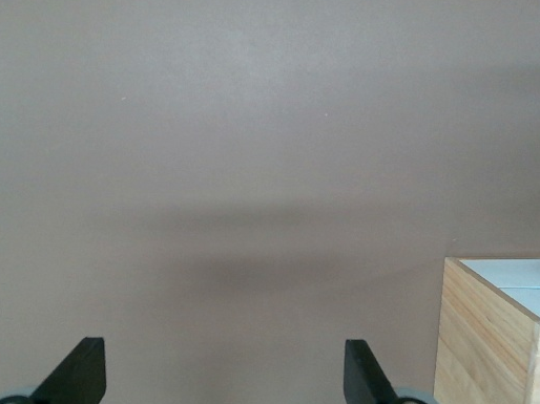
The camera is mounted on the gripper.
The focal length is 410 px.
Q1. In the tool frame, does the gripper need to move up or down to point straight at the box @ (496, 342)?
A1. down

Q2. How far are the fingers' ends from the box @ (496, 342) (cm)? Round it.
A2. 42 cm

